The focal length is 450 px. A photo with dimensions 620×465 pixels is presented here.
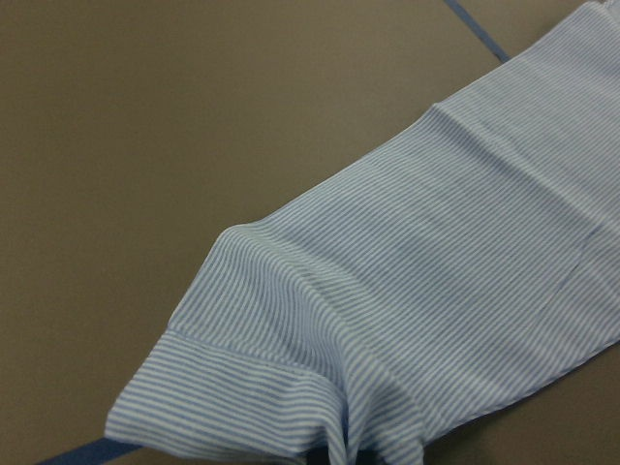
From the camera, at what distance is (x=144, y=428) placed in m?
0.18

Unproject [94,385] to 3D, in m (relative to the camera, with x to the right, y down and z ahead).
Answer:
(-0.096, 0.067, 0.200)

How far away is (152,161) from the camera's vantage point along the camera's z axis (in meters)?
0.27

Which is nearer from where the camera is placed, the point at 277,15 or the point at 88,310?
the point at 88,310

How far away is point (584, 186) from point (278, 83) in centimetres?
21.2

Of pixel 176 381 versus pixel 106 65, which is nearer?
pixel 176 381

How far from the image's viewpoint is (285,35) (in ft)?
1.12

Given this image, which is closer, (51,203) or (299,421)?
(299,421)

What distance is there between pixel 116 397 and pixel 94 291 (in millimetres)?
55

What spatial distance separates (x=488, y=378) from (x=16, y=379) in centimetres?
21.6

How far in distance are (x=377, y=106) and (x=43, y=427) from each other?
0.858ft

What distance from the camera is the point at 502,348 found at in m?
0.22

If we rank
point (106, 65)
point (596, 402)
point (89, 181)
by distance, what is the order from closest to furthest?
point (596, 402) < point (89, 181) < point (106, 65)

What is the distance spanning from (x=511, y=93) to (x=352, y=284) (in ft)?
0.66

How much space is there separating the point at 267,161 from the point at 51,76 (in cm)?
16.0

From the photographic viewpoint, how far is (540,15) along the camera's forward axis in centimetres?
38.6

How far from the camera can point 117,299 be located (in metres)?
0.22

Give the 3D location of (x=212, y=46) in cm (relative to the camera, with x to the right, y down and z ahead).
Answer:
(-7.1, -13.7, 32.8)

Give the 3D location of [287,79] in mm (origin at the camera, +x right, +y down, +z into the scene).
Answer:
(-16, -109, 315)

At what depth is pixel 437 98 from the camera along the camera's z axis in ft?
1.05

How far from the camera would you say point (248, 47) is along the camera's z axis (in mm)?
330

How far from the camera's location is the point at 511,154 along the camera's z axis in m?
0.29

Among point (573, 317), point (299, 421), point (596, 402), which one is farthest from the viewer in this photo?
point (573, 317)
